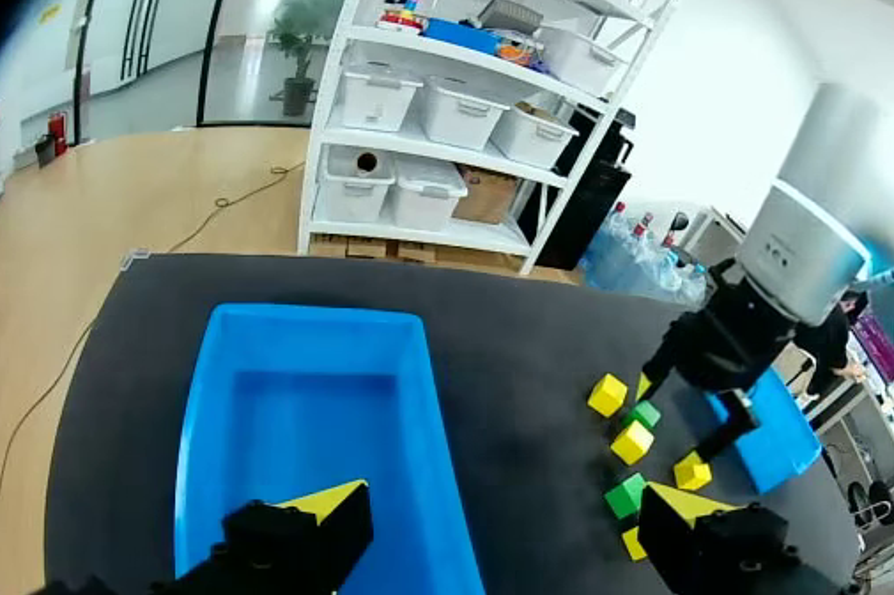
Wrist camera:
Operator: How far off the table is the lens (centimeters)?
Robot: 27.3 centimetres
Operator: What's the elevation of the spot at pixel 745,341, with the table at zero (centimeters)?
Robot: 18.4 centimetres
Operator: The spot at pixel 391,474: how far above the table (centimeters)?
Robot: 0.0 centimetres
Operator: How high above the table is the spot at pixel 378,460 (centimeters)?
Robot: 0.0 centimetres
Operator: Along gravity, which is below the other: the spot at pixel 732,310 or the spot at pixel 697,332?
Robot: The spot at pixel 697,332
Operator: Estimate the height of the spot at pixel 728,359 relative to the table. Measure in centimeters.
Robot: 16.5 centimetres
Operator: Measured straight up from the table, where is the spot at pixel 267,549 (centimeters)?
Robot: 18.2 centimetres
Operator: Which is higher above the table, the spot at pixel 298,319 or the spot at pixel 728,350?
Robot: The spot at pixel 728,350
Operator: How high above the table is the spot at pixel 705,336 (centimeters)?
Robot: 16.2 centimetres
